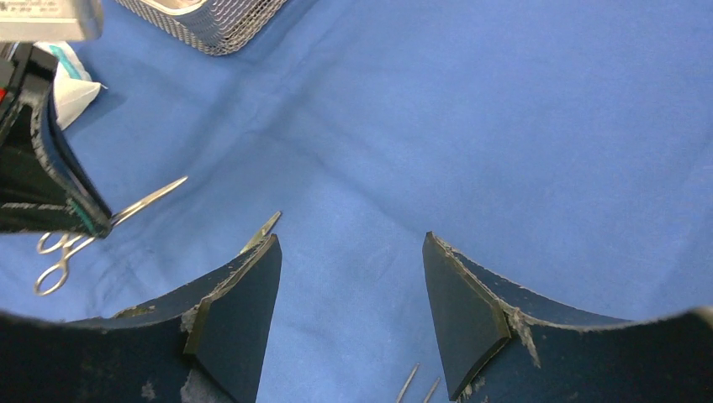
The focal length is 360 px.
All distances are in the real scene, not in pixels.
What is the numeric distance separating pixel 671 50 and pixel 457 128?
16.5 cm

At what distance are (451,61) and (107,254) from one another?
32.6cm

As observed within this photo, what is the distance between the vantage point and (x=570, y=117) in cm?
26.4

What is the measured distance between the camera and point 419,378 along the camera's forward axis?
8.89 inches

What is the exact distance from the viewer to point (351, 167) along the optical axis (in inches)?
11.15

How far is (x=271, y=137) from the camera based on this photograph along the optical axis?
0.306m

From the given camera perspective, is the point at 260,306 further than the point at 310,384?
No

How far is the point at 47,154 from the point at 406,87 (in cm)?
24.3

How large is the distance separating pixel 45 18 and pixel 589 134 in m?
0.317

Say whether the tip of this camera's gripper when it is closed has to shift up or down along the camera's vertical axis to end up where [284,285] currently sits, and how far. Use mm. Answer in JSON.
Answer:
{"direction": "down", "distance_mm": 43}

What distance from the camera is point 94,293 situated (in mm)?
287

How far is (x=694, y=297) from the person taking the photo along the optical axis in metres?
0.213

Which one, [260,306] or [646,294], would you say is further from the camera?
[646,294]

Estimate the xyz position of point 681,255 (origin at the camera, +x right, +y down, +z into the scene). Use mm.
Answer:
(200, 32, 221)

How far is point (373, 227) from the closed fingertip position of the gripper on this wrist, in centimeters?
11.5

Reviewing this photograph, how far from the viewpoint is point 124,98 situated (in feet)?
1.157

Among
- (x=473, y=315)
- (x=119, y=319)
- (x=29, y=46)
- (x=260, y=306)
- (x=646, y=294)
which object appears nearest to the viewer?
(x=119, y=319)

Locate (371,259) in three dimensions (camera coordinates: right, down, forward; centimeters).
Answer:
(1.2, 4.0, 25.7)

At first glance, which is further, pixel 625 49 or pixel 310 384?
pixel 625 49

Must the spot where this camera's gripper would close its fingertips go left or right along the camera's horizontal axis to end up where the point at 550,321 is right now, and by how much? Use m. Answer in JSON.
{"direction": "right", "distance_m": 0.035}

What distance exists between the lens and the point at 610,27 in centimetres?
28.2

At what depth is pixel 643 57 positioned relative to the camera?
269 mm

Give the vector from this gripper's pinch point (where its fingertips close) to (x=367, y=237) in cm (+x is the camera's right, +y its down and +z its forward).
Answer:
(1.1, 0.8, 11.3)

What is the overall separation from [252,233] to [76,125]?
229 mm

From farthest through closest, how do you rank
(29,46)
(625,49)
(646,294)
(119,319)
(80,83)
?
(80,83)
(625,49)
(646,294)
(29,46)
(119,319)

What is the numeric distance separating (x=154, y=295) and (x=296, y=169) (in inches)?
5.75

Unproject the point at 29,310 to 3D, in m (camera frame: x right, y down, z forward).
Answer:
(-0.264, 0.088, 0.293)
